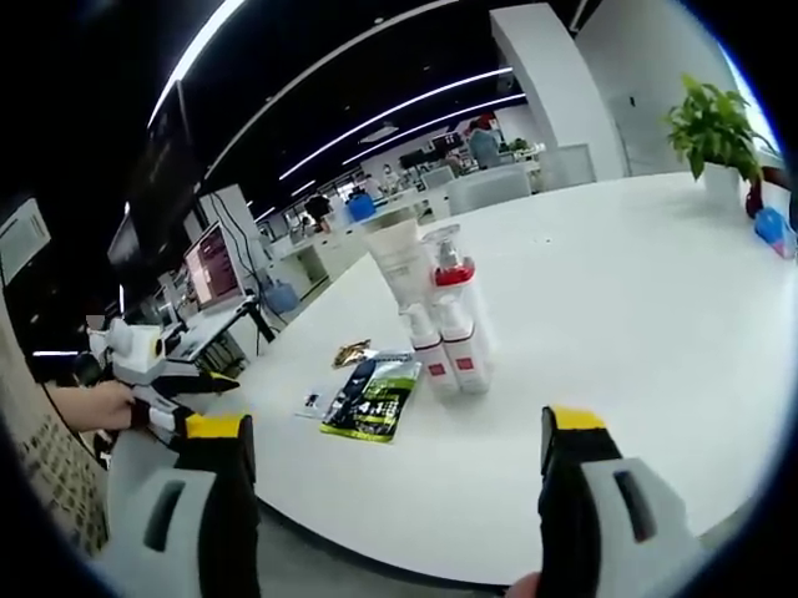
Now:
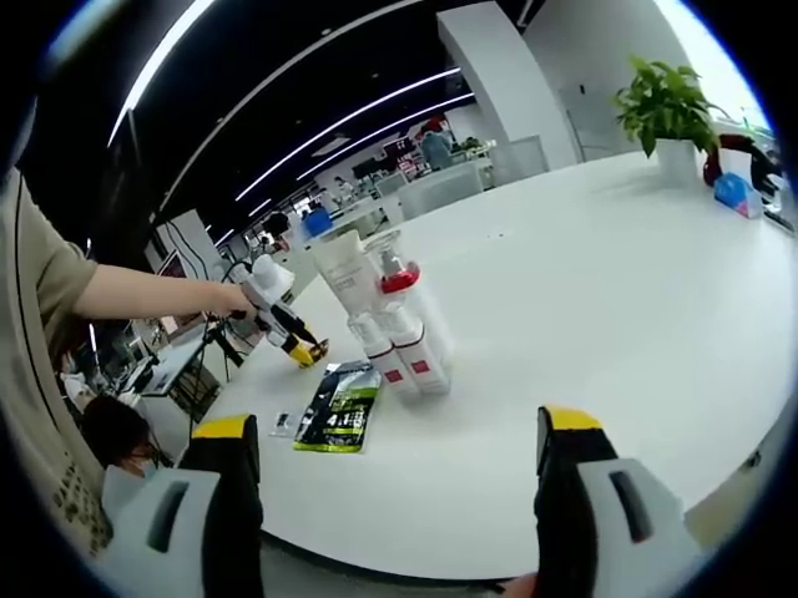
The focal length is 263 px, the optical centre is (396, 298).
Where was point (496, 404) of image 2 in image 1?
[532, 410]
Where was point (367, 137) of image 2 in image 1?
[415, 128]
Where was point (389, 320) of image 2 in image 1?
[441, 314]
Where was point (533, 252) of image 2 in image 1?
[579, 262]
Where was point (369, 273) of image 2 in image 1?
[425, 264]
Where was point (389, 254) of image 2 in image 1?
[448, 247]
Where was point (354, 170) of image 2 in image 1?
[401, 159]
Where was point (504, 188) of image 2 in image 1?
[552, 194]
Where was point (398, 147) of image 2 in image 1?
[446, 141]
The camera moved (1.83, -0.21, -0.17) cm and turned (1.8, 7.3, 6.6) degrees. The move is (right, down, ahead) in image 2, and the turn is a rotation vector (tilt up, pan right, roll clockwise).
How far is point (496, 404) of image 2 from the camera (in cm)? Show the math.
Same point in image 1: (532, 410)
Lens distortion: too large to triangulate
Depth ≈ 22.6 cm
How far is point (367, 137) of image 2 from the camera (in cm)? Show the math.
Same point in image 1: (415, 128)
Lens distortion: too large to triangulate
Depth ≈ 481.9 cm
